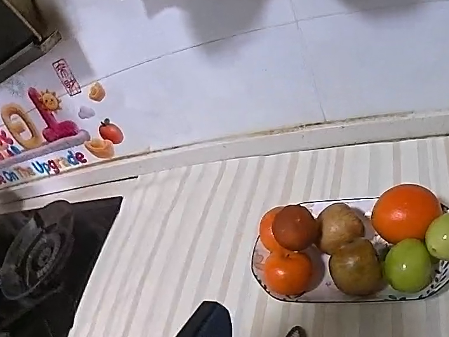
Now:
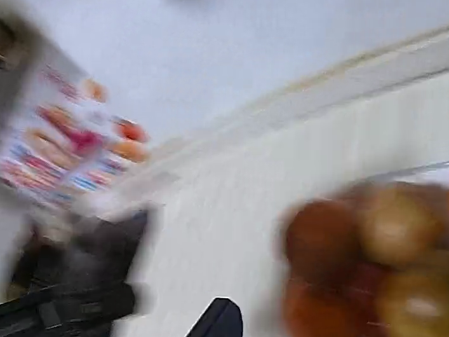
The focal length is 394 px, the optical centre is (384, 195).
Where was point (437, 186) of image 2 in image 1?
[356, 211]
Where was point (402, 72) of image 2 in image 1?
[335, 138]
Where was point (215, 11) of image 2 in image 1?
[223, 66]
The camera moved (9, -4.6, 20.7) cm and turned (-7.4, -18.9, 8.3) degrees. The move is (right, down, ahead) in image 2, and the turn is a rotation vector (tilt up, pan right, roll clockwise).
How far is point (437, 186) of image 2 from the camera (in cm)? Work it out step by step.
Same point in image 1: (356, 211)
Lens distortion: small
Without the rotation = (356, 211) rotated by (7.4, 18.9, -8.3) degrees = (487, 154)
Parallax in x = 487 − 437 = 50 px
Pixels from centre = 487 − 384 = 103 px
Depth = (focal length × move right − pixels from centre × move ahead) ÷ parallax = (394 × 9 − 103 × 20.7) ÷ 50 = (3546 − 2132.1) ÷ 50 = 1413.9 ÷ 50 = 28.3 cm
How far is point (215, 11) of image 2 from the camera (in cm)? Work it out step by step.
Same point in image 1: (223, 66)
Lens distortion: too large to triangulate
Depth ≈ 36.1 cm
